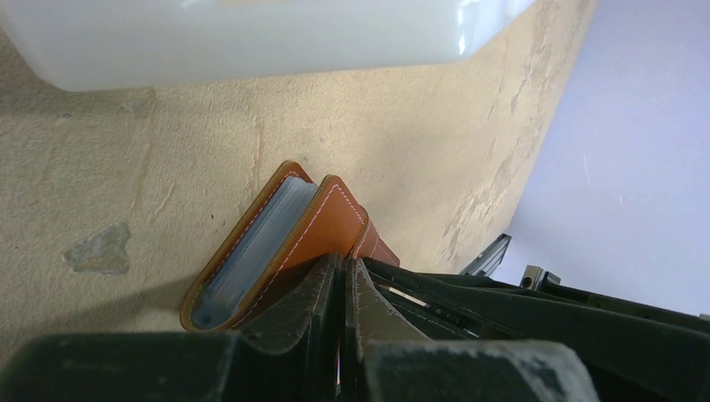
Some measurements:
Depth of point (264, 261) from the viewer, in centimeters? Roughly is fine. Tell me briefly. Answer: From the lens, point (264, 261) is about 13 centimeters away.
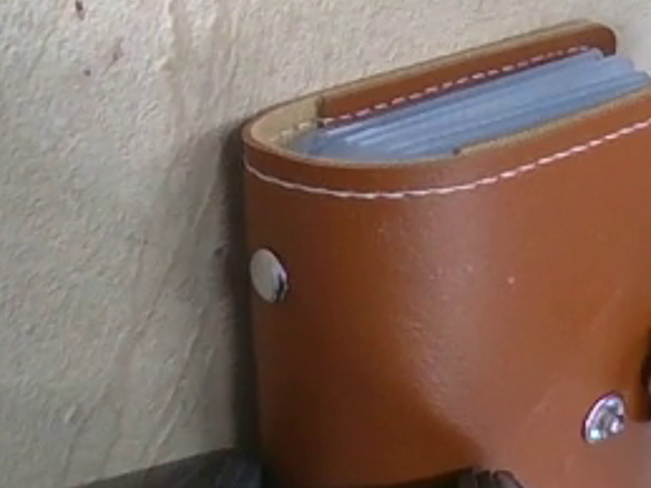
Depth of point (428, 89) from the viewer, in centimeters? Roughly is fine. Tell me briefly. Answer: From the lens, point (428, 89) is about 15 centimeters away.
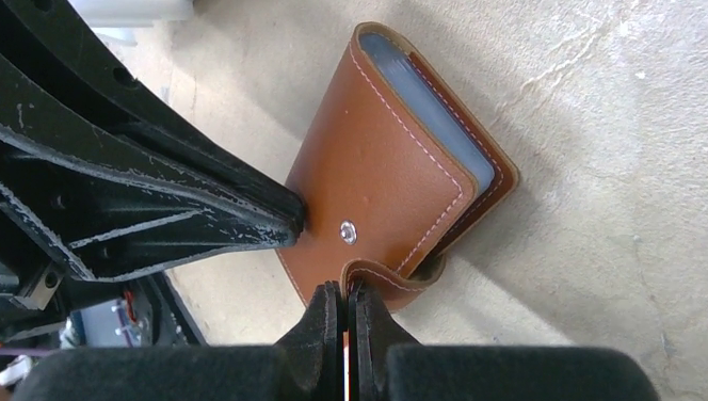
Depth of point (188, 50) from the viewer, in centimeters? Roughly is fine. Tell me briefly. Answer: From the lens, point (188, 50) is about 30 centimeters away.
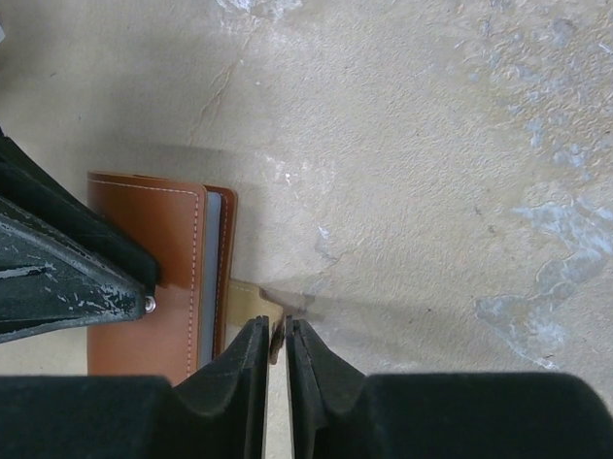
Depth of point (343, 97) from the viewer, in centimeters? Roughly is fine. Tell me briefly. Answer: From the lens, point (343, 97) is about 17 centimeters away.
